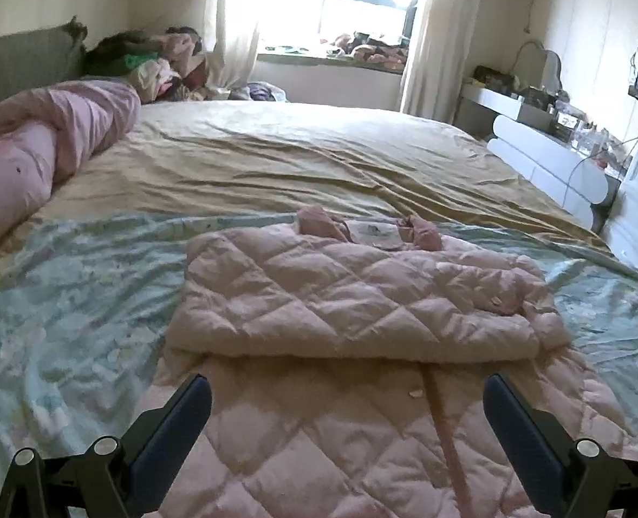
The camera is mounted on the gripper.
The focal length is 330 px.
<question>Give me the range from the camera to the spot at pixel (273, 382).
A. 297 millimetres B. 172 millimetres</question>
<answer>A</answer>
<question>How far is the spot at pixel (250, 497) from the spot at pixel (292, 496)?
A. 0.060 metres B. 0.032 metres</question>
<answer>B</answer>
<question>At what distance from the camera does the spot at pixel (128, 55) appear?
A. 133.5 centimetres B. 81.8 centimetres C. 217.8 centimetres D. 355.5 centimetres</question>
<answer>A</answer>
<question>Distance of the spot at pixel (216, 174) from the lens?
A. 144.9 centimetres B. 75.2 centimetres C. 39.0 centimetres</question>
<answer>B</answer>
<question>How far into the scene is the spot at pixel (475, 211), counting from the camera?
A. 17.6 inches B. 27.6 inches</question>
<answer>B</answer>
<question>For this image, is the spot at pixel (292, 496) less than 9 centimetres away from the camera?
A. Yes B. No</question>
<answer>B</answer>
